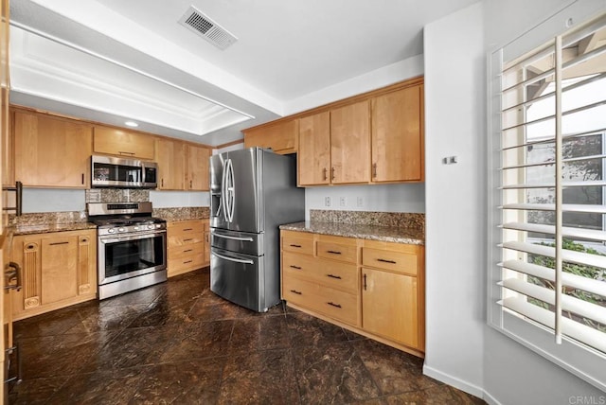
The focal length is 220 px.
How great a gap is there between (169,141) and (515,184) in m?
4.41

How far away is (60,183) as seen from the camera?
2787 mm

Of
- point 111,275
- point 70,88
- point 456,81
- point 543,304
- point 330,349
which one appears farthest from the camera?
point 111,275

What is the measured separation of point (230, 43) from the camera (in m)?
1.82

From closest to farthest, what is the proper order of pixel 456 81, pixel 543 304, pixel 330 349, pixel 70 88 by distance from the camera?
pixel 543 304
pixel 456 81
pixel 330 349
pixel 70 88

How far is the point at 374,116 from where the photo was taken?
2.21 metres

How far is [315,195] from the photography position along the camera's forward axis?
10.1ft

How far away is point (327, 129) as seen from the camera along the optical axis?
8.34 ft

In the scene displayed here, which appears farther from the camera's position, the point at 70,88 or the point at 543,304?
the point at 70,88

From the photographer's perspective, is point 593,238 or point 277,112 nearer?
point 593,238

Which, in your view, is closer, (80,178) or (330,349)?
(330,349)

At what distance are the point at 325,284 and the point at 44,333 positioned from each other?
8.91ft

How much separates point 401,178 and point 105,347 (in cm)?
298

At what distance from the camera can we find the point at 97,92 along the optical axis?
8.61 feet

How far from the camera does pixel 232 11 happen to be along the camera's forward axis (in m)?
1.52

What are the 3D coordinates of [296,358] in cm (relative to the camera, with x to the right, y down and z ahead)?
(-5, 125, 180)

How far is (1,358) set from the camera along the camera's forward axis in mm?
774

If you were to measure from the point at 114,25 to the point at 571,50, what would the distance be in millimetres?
2640

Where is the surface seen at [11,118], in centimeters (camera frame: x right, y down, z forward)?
(-324, -93, 250)

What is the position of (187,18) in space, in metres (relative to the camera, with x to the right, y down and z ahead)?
(-0.80, -1.28, 1.55)

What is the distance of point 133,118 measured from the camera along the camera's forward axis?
292 centimetres

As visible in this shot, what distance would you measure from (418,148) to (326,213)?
138 centimetres

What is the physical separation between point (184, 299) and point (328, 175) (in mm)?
2387
